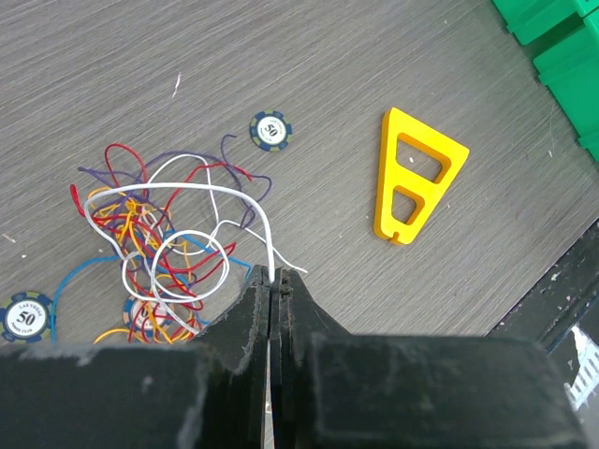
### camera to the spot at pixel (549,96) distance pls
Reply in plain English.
About 19.4in from the camera.

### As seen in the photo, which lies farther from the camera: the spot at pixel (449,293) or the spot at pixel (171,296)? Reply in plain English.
The more distant is the spot at pixel (449,293).

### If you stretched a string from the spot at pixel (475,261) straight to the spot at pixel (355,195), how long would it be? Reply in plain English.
roughly 5.9in

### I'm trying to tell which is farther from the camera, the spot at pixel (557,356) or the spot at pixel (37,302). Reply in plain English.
The farther one is the spot at pixel (557,356).

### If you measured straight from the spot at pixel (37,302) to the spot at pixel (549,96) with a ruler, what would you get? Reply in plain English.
22.7in or so.

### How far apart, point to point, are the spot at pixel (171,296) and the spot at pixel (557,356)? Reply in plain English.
About 15.9in.

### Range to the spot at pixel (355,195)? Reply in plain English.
15.6in.

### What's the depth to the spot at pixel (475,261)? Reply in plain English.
Depth: 16.9in.

